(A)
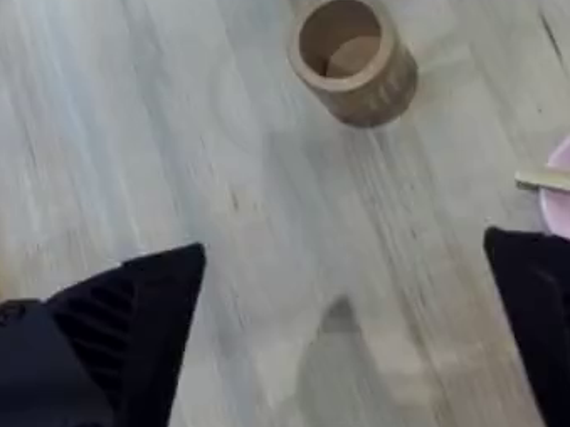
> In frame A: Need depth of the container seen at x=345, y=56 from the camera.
354 millimeters.
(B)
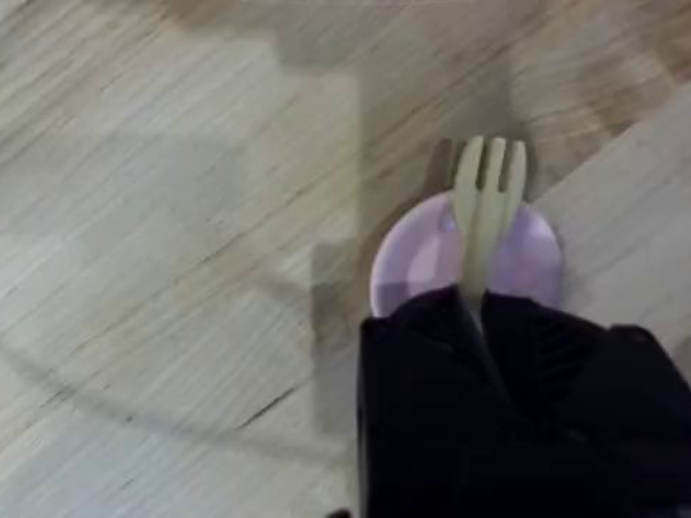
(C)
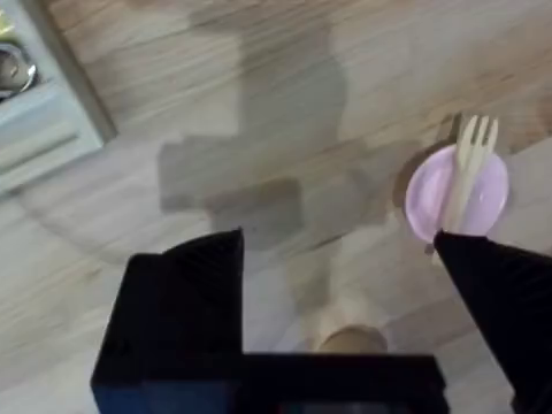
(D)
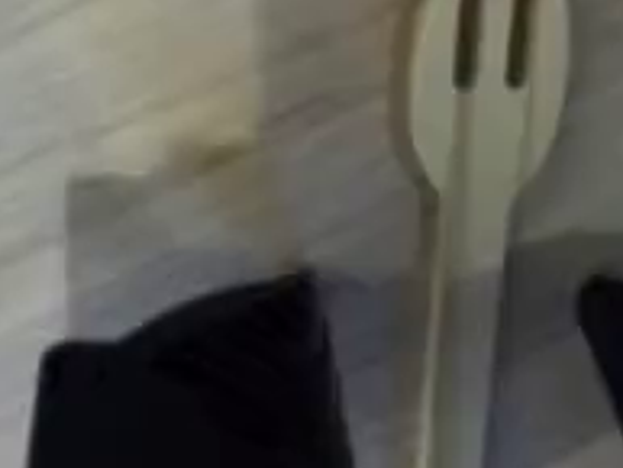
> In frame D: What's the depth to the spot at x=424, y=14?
192 millimeters.
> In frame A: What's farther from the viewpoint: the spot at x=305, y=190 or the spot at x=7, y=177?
The spot at x=7, y=177.
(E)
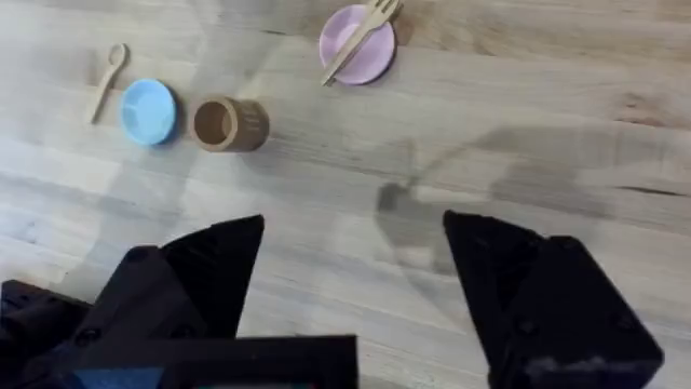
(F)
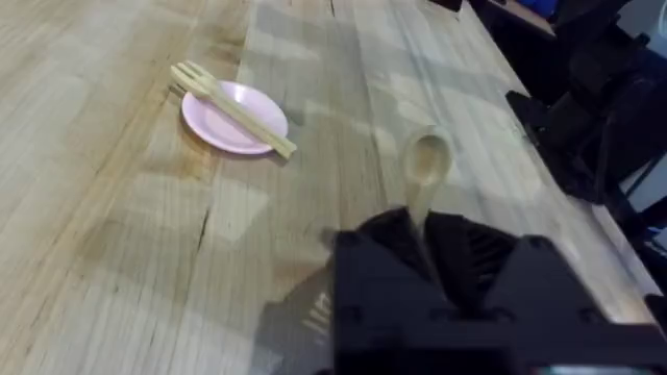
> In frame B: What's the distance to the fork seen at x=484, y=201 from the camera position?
197 millimeters.
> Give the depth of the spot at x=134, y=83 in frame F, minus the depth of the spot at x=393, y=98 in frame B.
83 millimeters.
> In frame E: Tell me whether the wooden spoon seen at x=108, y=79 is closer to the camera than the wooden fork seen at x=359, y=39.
No.
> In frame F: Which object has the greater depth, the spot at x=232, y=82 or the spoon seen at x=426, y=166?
The spot at x=232, y=82.
